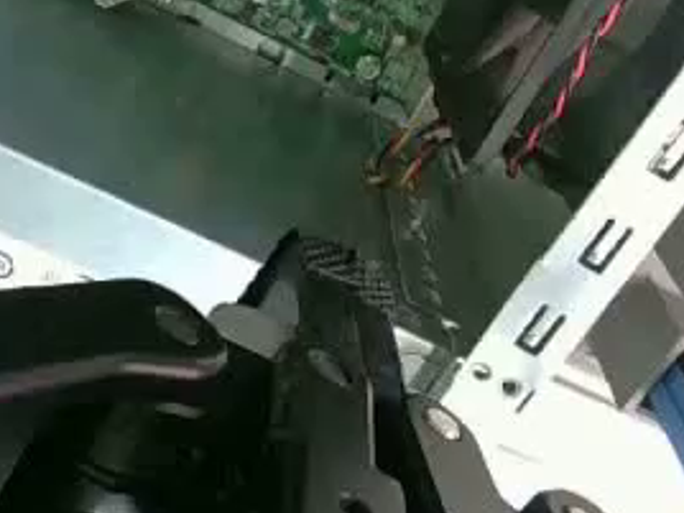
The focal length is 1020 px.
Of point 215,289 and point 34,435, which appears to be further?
point 215,289

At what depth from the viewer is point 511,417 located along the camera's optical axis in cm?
22.2

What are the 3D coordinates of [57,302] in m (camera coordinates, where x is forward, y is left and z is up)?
(0.105, 0.030, -0.005)

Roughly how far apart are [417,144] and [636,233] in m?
0.10

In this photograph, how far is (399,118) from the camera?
35.2cm

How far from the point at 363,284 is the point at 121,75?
13.6 cm

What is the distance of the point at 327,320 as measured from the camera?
14.0cm

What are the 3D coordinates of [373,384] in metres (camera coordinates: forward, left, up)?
(0.129, -0.004, -0.016)

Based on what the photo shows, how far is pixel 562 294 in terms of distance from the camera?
0.682ft

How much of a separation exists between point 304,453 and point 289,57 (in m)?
0.26

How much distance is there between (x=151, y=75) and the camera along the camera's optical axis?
0.28 metres

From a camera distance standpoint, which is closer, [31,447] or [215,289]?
[31,447]

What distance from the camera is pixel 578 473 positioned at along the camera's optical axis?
449mm

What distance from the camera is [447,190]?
294mm

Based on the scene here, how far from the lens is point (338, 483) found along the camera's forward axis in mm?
95

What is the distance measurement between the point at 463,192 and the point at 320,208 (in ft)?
0.16

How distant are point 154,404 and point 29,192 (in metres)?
0.12

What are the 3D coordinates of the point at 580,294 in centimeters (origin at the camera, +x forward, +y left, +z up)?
(20.8, -4.7, -0.8)

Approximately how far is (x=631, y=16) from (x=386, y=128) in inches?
6.04

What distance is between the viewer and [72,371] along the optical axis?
0.10 m
